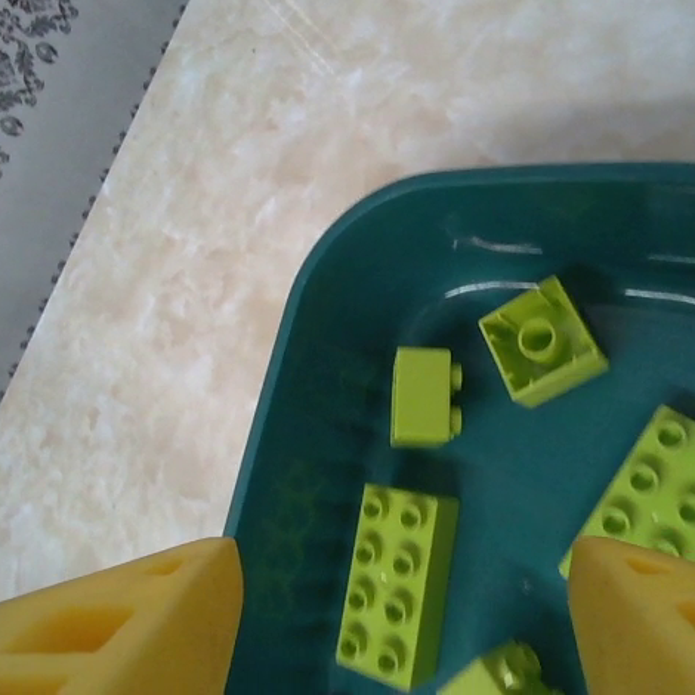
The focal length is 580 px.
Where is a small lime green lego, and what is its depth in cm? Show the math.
Location: (392, 617)
Edges: (349, 581), (444, 596)
Size in the image = sqrt((444 - 349)^2 + (596 - 581)^2) = 96 px
True size: about 3.5 cm
Distance from the camera = focal length * true size / size in the image = 580 * 3.5 / 96 = 21.1 cm
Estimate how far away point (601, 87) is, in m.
0.235
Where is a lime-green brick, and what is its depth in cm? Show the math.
Location: (543, 348)
Edges: (512, 301), (566, 391)
Size in the image = sqrt((566 - 512)^2 + (391 - 301)^2) = 105 px
True size: about 3.6 cm
Distance from the camera = focal length * true size / size in the image = 580 * 3.6 / 105 = 19.9 cm
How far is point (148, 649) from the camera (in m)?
0.062
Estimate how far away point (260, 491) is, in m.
0.195
